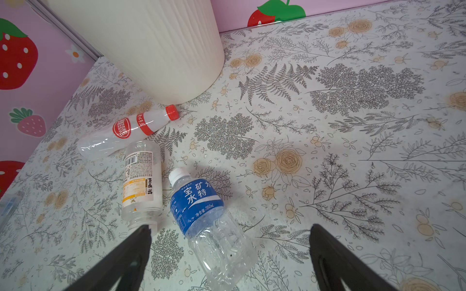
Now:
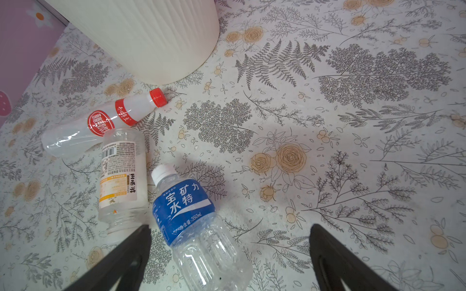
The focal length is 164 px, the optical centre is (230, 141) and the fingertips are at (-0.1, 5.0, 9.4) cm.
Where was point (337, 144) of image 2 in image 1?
[328, 148]
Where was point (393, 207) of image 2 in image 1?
[381, 200]
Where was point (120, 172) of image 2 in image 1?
[140, 177]
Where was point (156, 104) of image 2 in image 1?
[170, 118]
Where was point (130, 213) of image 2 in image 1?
[148, 212]
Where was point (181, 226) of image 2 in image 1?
[196, 214]
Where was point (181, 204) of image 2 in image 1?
[196, 196]
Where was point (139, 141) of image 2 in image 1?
[156, 153]
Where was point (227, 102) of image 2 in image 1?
[232, 116]
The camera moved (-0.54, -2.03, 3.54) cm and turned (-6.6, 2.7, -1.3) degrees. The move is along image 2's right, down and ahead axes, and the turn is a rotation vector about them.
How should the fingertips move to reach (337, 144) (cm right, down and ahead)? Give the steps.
Match in image 1: (328, 148)
Lens distortion: small
Corrected for the turn = (328, 148) rotated by (6.6, -2.7, 1.3) degrees = (318, 131)
Parallax in x = 318 - 337 = -19 px
Pixels from centre = 318 - 230 = 88 px
Depth = (focal length * move right - pixels from centre * move ahead) / parallax = (164 * (-0.54) - 88 * 3.54) / (-19) = (-88.56 - 311.52) / (-19) = -400.08 / (-19) = 21.1 cm
Right of the camera = (x - centre x) * depth / focal length = (337 - 230) * 21.1 / 164 = 13.8 cm
Down from the camera = (y - centre y) * depth / focal length = (144 - 141) * 21.1 / 164 = 0.4 cm
Offset = (right, down, depth) - fingertips = (13.8, 0.4, 21.1) - (-0.1, 5.0, 9.4) = (13.9, -4.6, 11.7) cm
Between the fingers? no
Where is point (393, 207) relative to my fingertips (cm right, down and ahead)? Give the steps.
Match in image 1: (381, 200)
Lens distortion: small
Corrected for the turn = (381, 200) rotated by (6.6, -2.7, 1.3) degrees = (362, 181)
Parallax in x = 362 - 393 = -31 px
Pixels from centre = 362 - 230 = 132 px
Depth = (focal length * move right - pixels from centre * move ahead) / parallax = (164 * (-0.54) - 132 * 3.54) / (-31) = (-88.56 - 467.28) / (-31) = -555.84 / (-31) = 17.9 cm
Right of the camera: about 17.9 cm
Down from the camera: about 6.8 cm
Offset = (right, down, depth) - fingertips = (17.9, 6.8, 17.9) - (-0.1, 5.0, 9.4) = (18.0, 1.8, 8.5) cm
Between the fingers? no
